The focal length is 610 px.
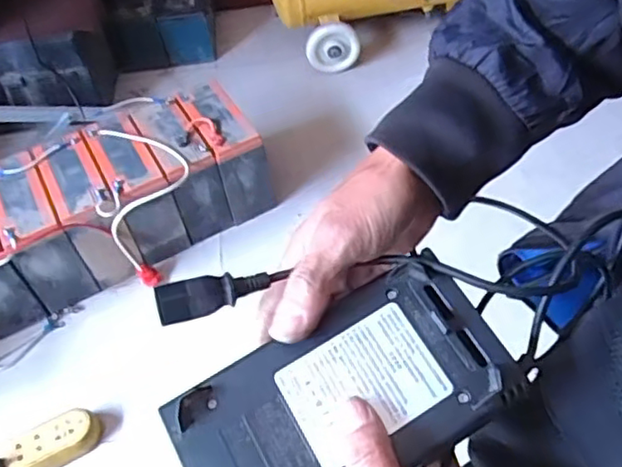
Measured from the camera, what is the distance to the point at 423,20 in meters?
1.298

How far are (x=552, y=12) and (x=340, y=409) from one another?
256 mm

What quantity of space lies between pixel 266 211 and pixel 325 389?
72.5cm

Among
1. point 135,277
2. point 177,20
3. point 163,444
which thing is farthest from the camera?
point 177,20

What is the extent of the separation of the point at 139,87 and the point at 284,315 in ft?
3.597

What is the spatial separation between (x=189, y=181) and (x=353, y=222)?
24.60 inches

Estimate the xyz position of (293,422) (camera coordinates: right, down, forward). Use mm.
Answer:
(-8, 98, 328)

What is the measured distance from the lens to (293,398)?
13.15 inches

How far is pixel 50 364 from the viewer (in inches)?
35.55

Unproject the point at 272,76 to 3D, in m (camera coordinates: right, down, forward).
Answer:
(-0.078, -0.331, 1.271)

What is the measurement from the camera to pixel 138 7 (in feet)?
4.063

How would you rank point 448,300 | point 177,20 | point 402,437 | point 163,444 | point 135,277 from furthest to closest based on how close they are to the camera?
point 177,20 > point 135,277 > point 163,444 > point 448,300 > point 402,437

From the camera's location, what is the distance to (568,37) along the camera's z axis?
0.351 meters

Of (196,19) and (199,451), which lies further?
(196,19)

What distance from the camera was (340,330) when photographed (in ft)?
1.132

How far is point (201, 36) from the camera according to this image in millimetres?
1269

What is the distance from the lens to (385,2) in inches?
48.37

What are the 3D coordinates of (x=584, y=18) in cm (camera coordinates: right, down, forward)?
(16.0, -12.5, 34.2)

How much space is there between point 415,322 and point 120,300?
28.11 inches

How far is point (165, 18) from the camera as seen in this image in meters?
1.237

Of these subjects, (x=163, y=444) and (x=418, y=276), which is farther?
(x=163, y=444)

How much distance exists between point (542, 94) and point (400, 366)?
17.7 cm

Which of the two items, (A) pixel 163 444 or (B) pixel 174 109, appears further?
(B) pixel 174 109
